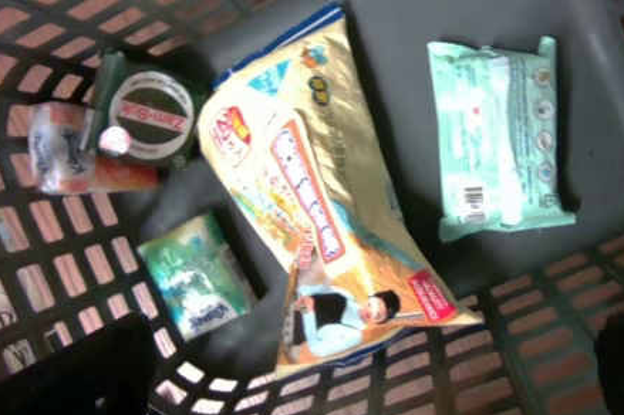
sideways alignment to the green packet at (496,98) - 8 centimetres right.
the barcode label at (474,192) lateral position vs fingertips - 6 centimetres right.
jaw tips to the green packet at (496,98) forward along the tool axis - 20 centimetres.
